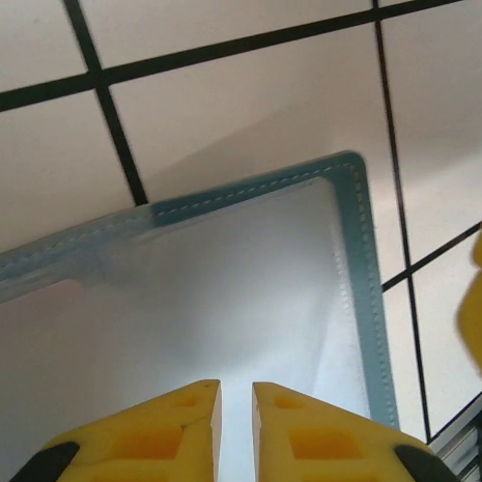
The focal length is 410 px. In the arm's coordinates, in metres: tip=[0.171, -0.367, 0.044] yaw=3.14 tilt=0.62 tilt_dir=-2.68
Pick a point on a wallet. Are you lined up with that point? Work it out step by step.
Wallet: at (241, 284)
Spot straight below the gripper: (185, 355)
Offset right in the picture: about 0.016 m
Offset up in the picture: about 0.019 m
Picture right, in the arm's axes = (cos(yaw), sin(yaw)) = (cos(3.14), sin(3.14)) = (-1.000, 0.002)
Picture up, in the arm's axes = (-sin(yaw), cos(yaw)) = (-0.002, -1.000)
Move = offset right * picture right + offset up * picture up = 0.016 * (-1.000, 0.002) + 0.019 * (-0.002, -1.000) = (-0.016, -0.019) m
Goal = tip + move = (0.171, -0.367) + (-0.016, -0.019) = (0.155, -0.386) m
Length of the move = sqrt((-0.016)^2 + (-0.019)^2) = 0.025 m
Lined up (within 0.02 m)? 0.025 >= 0.02, so no
